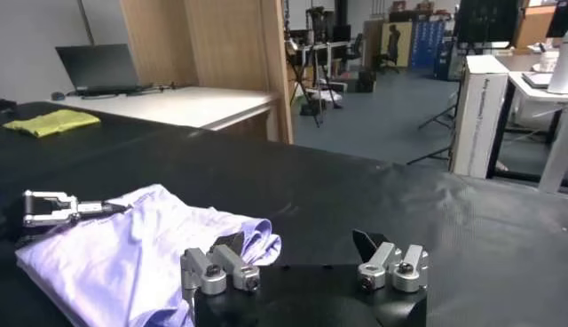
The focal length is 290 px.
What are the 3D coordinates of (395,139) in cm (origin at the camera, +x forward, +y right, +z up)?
(295.7, 111.8, 29.1)

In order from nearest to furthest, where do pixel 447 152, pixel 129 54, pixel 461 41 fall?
pixel 129 54
pixel 461 41
pixel 447 152

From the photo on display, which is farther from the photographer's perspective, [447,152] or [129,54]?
[447,152]

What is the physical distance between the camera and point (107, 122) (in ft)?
3.496

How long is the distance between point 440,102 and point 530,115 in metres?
1.232

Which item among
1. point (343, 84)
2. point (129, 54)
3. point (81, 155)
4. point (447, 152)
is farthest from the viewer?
point (343, 84)

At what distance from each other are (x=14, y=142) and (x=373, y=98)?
4.452m

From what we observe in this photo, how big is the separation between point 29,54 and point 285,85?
9.739ft

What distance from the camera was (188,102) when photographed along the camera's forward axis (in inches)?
52.35

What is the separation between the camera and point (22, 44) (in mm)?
2710

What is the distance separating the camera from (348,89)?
17.224 feet

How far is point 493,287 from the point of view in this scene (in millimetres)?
319

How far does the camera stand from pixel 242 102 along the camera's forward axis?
1.284 m

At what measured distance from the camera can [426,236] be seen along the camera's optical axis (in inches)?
15.73

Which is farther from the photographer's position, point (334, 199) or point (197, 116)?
point (197, 116)

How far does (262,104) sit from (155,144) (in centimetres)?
59.6

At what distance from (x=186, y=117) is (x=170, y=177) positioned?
1.713ft

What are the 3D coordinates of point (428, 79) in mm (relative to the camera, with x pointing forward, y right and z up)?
(5717, 2818, 1753)

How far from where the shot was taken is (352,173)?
58.1cm

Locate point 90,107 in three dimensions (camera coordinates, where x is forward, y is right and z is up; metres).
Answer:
(1.340, -0.904, 0.281)

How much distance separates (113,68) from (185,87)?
38.1 centimetres

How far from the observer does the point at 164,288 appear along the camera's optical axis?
0.299 metres

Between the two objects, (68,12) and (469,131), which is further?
(68,12)
